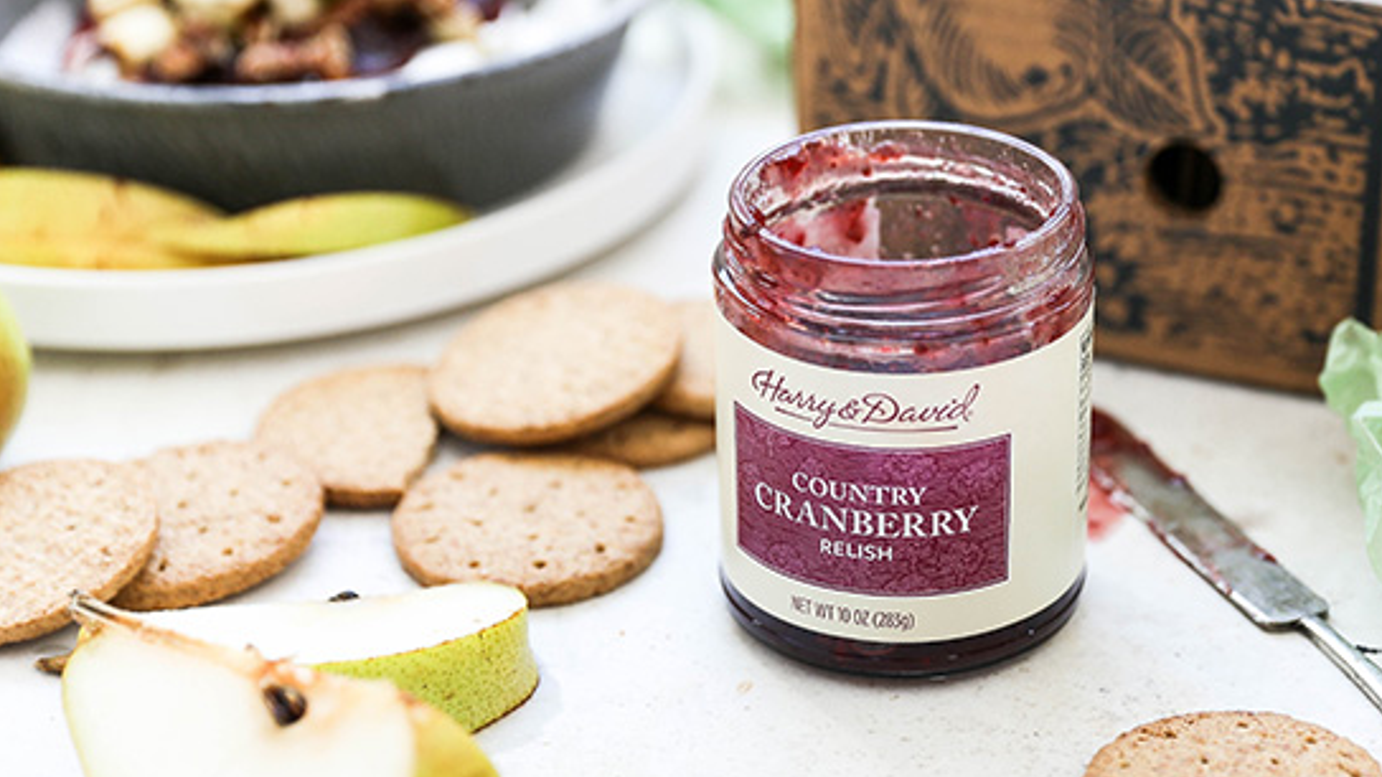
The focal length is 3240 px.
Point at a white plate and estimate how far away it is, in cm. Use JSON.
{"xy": [417, 262], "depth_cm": 78.8}
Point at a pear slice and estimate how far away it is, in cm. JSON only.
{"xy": [265, 773], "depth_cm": 57.7}
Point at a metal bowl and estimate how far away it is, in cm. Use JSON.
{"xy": [308, 115], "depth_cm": 76.9}
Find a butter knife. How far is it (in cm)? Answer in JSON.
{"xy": [1307, 613], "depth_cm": 67.0}
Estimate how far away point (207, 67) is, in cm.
81.7
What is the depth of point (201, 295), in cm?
77.5
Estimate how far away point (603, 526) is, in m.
0.69
